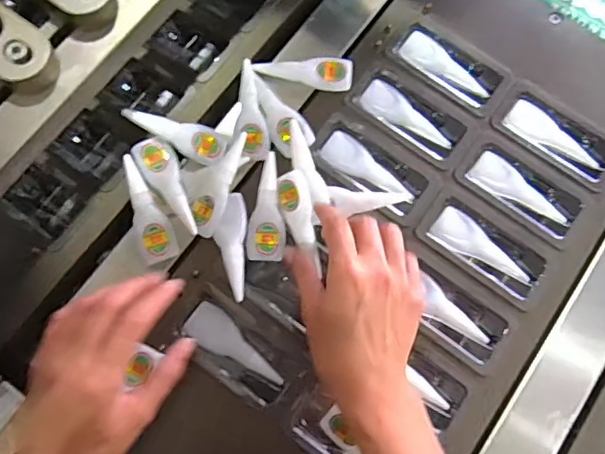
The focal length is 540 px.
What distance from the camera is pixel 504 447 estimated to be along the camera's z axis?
422 millimetres

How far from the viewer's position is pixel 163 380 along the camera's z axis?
355mm

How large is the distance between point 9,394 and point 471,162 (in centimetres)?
41.8

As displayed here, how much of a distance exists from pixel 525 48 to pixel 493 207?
15.5 cm

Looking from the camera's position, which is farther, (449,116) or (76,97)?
(449,116)

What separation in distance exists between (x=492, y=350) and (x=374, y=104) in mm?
224

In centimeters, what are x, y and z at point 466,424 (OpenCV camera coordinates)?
(12.2, 14.7, 41.6)

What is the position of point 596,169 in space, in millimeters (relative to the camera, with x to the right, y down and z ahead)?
(248, -49, 473)

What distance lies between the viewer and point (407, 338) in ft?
1.210

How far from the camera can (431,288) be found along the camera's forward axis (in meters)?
0.446

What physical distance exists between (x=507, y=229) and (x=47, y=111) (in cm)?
36.5

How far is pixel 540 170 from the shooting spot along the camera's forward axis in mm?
472

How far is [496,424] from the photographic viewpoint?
0.422m

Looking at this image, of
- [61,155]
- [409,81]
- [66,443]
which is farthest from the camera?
[409,81]

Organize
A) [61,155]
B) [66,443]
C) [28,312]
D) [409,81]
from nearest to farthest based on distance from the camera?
1. [66,443]
2. [28,312]
3. [61,155]
4. [409,81]

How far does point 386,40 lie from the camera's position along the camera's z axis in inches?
19.17

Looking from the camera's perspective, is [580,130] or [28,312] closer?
[28,312]

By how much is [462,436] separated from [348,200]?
0.643ft

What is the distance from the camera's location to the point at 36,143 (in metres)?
0.347

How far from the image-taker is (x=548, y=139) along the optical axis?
18.82 inches

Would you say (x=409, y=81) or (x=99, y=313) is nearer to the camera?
(x=99, y=313)

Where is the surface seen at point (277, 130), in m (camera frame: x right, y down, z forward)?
(-0.021, -0.082, 0.452)
